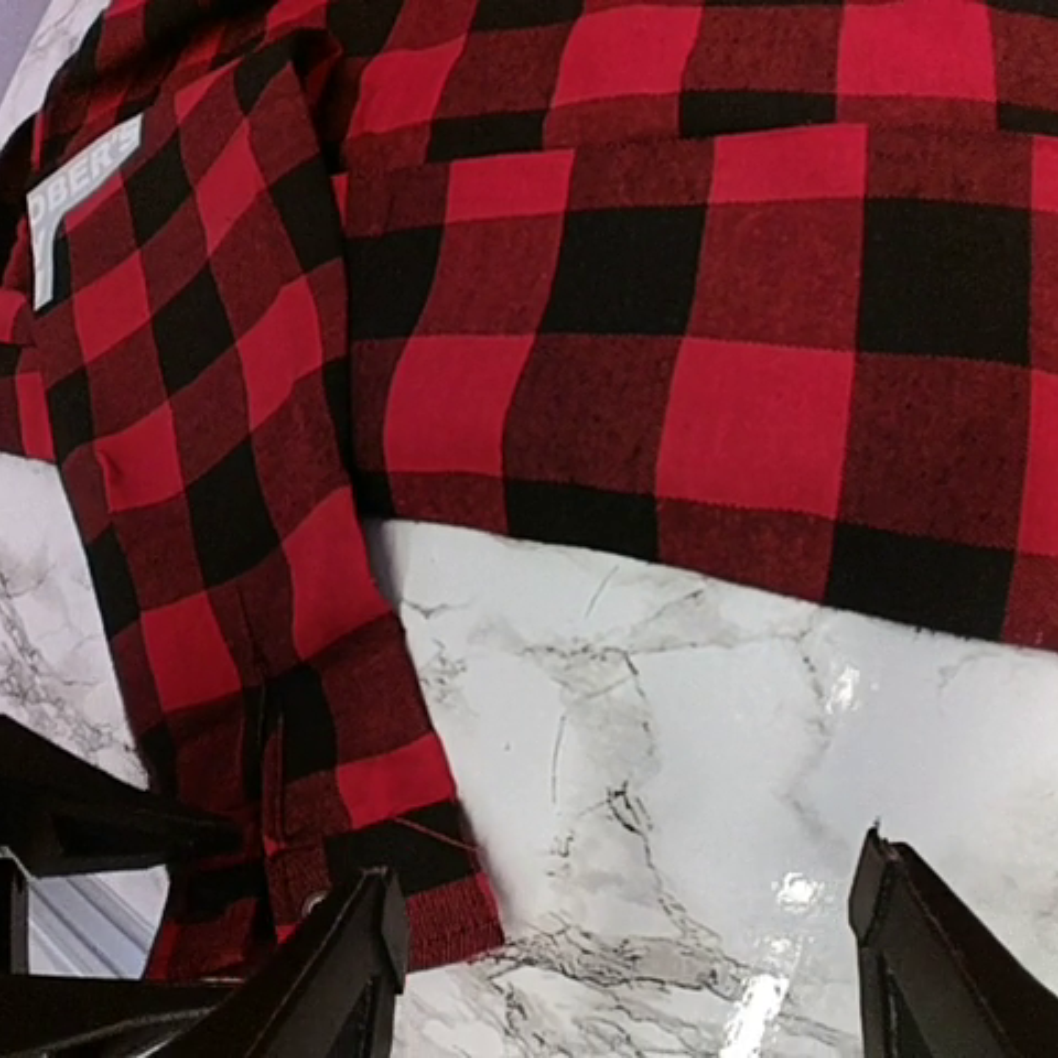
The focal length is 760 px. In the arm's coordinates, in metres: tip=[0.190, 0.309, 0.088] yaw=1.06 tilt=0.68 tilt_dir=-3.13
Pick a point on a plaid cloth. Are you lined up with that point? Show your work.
Plaid cloth: at (913, 309)
Going straight down, the gripper lands at: (735, 785)
Error right in the picture ≈ 0.046 m
Error up in the picture ≈ 0.104 m
Picture right, in the arm's axes = (cos(yaw), sin(yaw)) = (cos(1.06), sin(1.06)) = (0.489, 0.872)
Picture up, in the arm's axes = (-sin(yaw), cos(yaw)) = (-0.872, 0.489)
Move = error right * picture right + error up * picture up = 0.046 * (0.489, 0.872) + 0.104 * (-0.872, 0.489) = (-0.068, 0.091) m
Goal = tip + move = (0.190, 0.309) + (-0.068, 0.091) = (0.122, 0.400) m
Distance to move = sqrt((-0.068)^2 + 0.091^2) = 0.114 m
Lined up (within 0.02 m)? 0.114 >= 0.02, so no
